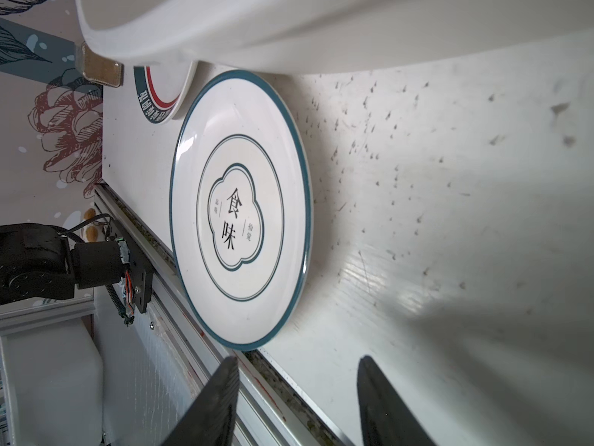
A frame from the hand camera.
From the end effector fingertips to the white plate near 238,208 it is 0.119 m.
